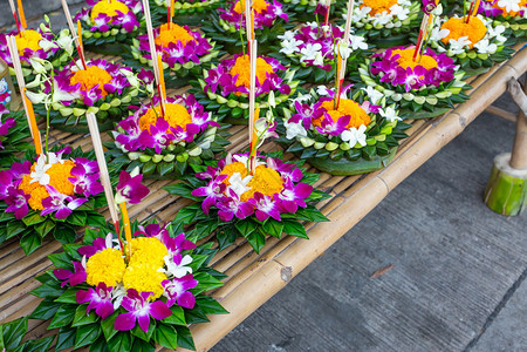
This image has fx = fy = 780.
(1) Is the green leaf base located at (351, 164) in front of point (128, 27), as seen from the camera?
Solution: Yes
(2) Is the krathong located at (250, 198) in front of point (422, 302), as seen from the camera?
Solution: Yes
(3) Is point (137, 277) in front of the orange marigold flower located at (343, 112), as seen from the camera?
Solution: Yes
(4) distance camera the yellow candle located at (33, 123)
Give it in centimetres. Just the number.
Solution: 92.0
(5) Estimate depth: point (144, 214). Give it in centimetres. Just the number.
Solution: 99.5
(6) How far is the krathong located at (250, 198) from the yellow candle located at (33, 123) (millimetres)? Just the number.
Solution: 270
